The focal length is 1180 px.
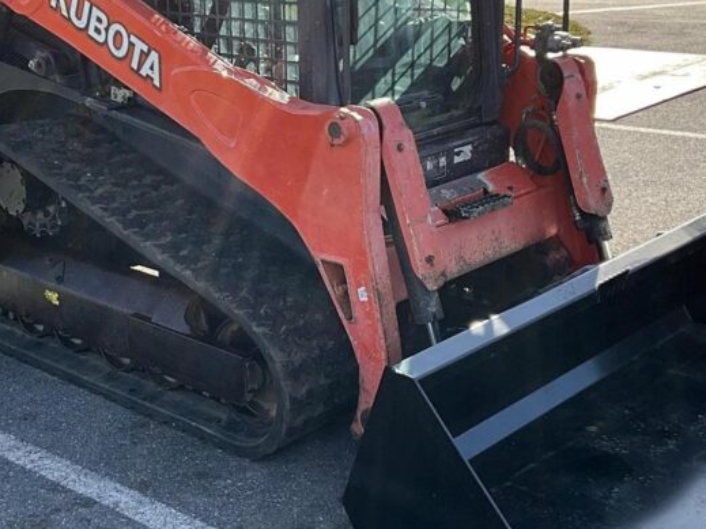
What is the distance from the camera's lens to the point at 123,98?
447 centimetres

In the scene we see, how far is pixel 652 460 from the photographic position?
385cm

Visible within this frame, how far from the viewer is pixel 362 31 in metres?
4.10

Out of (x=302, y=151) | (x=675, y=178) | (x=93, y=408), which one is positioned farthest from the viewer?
(x=675, y=178)

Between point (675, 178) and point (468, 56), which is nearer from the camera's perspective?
point (468, 56)

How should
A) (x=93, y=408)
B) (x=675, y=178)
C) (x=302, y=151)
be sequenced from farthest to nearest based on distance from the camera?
(x=675, y=178)
(x=93, y=408)
(x=302, y=151)

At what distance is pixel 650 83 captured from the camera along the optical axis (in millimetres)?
10795

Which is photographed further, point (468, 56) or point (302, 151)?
point (468, 56)

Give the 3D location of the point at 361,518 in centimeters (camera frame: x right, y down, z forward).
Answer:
(2, 75, 351)

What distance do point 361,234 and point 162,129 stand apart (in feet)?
3.59

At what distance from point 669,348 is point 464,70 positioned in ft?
4.33

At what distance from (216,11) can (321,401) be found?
145 centimetres

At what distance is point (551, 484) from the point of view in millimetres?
3676

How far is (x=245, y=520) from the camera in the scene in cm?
367

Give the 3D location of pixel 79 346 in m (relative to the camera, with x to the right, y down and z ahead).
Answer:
(-1.10, 0.33, 4.70)

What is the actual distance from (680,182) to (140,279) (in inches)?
165

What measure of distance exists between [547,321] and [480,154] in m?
0.99

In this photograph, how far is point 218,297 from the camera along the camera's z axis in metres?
3.82

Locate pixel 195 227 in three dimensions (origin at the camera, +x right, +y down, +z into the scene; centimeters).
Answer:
(-56, -13, 416)

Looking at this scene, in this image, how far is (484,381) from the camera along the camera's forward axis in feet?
11.9

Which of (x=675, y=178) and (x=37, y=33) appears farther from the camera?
(x=675, y=178)

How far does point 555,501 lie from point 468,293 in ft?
3.89

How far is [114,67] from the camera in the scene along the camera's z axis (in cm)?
417
